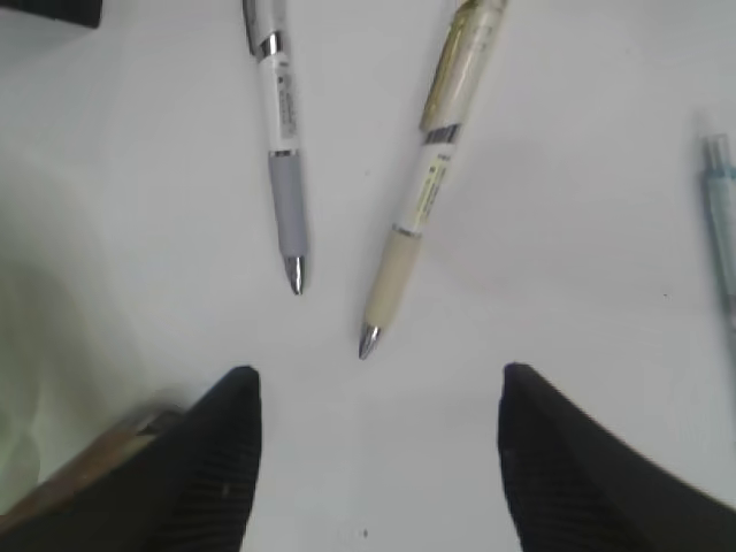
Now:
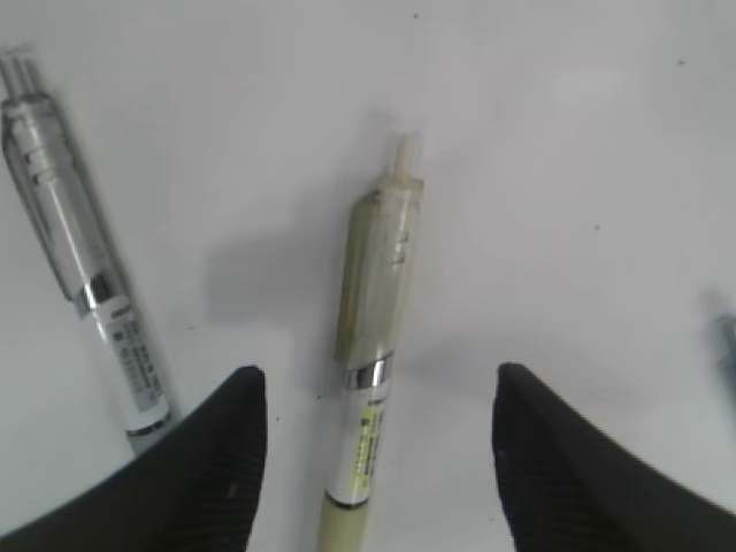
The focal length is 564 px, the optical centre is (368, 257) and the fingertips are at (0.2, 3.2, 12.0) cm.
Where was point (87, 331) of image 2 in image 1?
[260, 73]
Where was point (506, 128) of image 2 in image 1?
out of view
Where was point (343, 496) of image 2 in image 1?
[406, 224]
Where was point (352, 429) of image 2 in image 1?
[422, 173]
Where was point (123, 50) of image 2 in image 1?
out of view
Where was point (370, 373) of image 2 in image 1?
[444, 134]
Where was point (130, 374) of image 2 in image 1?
[282, 109]
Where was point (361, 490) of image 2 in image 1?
[420, 223]
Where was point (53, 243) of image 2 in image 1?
[253, 3]
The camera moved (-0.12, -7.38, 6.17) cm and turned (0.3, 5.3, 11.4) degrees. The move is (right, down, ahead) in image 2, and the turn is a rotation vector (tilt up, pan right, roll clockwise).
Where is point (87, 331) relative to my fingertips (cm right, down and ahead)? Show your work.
Match in image 1: (260, 73)
Lens distortion: small
Corrected for the turn = (260, 73) rotated by (-0.3, -5.3, -11.4) degrees = (170, 102)
Disparity in y = 102 - 331 = -229 px
Pixels from centre = 102 - 257 = -155 px
Depth = (focal length * move down - pixels from centre * move ahead) / disparity = (564 * (-7.38) - (-155) * 6.17) / (-229) = (-4162.32 - (-956.35)) / (-229) = -3205.97 / (-229) = 14.0 cm
Right of the camera = (x - centre x) * depth / focal length = (87 - 368) * 14.0 / 564 = -7.0 cm
Down from the camera = (y - centre y) * depth / focal length = (331 - 257) * 14.0 / 564 = 1.8 cm
From the fingertips = (right, down, depth) - fingertips = (-7.0, 1.8, 14.0) - (0.2, 3.2, 12.0) = (-7.2, -1.4, 2.0) cm
If I closed now, would that point be between the fingertips? no
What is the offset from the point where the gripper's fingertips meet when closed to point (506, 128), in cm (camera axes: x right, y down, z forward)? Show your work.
Match in image 1: out of view, so can't triangulate
Depth by eye ~ 13.0 cm
Right of the camera = (x - centre x) * depth / focal length = (506 - 368) * 13.0 / 564 = 3.2 cm
Down from the camera = (y - centre y) * depth / focal length = (128 - 257) * 13.0 / 564 = -3.0 cm
From the fingertips = (right, down, depth) - fingertips = (3.2, -3.0, 13.0) - (0.2, 3.2, 12.0) = (3.0, -6.2, 1.0) cm
If I closed now, would that point be between the fingertips? no
